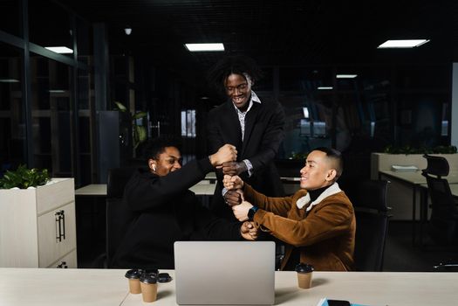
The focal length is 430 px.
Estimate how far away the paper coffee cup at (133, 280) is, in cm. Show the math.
Endpoints: (132, 269), (133, 294)
Actual size: about 8.2 cm
Apparent size = sqrt((133 - 132)^2 + (294 - 269)^2) = 25 px
Distance from the camera = focal length * actual size / apparent size = 430 * 8.2 / 25 = 141.0 cm
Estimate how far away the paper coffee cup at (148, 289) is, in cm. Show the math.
Endpoints: (149, 273), (149, 302)
Actual size: about 9.0 cm
Apparent size = 302 - 273 = 29 px
Distance from the camera = focal length * actual size / apparent size = 430 * 9.0 / 29 = 133.4 cm
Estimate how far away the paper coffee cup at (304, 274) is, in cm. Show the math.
Endpoints: (303, 263), (303, 289)
Actual size: about 8.8 cm
Apparent size = 289 - 263 = 26 px
Distance from the camera = focal length * actual size / apparent size = 430 * 8.8 / 26 = 145.5 cm
